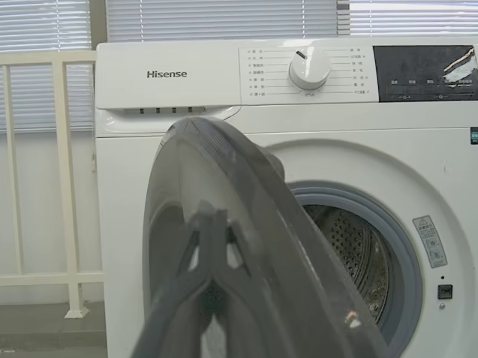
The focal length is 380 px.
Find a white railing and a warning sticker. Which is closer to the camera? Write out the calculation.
White railing: at (71, 278), depth ≈ 127.6 cm
Warning sticker: at (425, 227), depth ≈ 52.8 cm
Compare the depths: 52.8 < 127.6
Answer: warning sticker
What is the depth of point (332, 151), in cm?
51.2
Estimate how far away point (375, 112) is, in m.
0.503
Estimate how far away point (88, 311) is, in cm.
130.8
